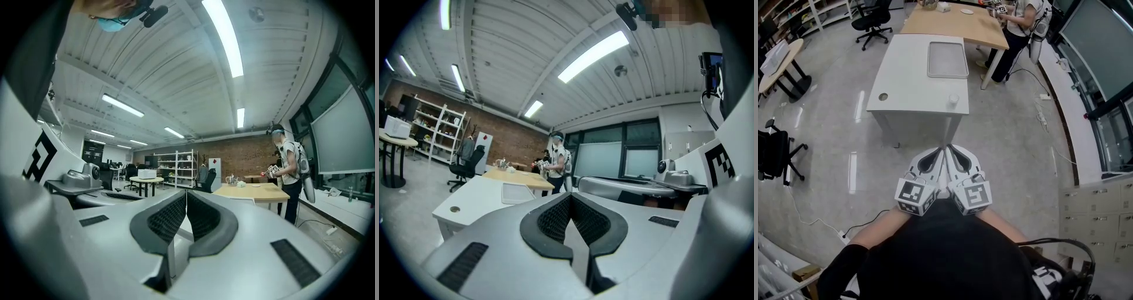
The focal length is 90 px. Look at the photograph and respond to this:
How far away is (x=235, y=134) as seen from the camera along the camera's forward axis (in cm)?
361.0

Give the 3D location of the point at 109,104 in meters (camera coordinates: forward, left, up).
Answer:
(2.064, 2.417, 1.337)

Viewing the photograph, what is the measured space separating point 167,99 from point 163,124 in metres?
1.50

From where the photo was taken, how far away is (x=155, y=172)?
8.051 ft

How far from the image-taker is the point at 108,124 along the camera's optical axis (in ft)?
10.77

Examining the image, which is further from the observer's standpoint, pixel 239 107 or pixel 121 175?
pixel 121 175

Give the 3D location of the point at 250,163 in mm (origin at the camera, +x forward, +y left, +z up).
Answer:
(3350, -2736, -699)

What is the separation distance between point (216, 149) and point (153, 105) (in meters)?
3.41

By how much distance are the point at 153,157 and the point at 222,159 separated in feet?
11.64

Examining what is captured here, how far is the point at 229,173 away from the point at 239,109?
9.348 ft

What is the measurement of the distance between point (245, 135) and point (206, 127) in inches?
70.51

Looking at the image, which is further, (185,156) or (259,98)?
(185,156)

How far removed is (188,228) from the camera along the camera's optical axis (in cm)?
41.8

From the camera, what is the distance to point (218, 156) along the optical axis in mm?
4175

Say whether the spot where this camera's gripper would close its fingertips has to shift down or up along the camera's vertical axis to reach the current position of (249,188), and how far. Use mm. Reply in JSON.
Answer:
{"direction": "down", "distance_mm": 621}

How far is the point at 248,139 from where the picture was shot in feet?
11.83

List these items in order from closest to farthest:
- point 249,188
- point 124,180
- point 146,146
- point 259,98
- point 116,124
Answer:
point 249,188 → point 259,98 → point 116,124 → point 124,180 → point 146,146

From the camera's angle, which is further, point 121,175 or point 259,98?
point 121,175

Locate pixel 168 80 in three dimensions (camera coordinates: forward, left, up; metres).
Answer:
(1.591, 0.396, 1.414)

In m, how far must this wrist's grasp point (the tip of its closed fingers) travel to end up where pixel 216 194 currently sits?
1.22

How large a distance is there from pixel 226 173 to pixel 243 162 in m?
0.92

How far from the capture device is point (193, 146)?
16.386 feet

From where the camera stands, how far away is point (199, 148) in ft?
15.78

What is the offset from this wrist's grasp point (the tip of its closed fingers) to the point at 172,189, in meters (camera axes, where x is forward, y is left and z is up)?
(3.978, 0.743, -1.969)

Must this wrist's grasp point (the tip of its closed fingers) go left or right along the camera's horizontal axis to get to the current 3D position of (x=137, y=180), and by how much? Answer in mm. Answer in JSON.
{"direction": "left", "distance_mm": 1235}

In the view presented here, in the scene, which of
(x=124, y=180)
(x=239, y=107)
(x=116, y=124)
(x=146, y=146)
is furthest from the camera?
(x=146, y=146)

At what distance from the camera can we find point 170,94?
2.01m
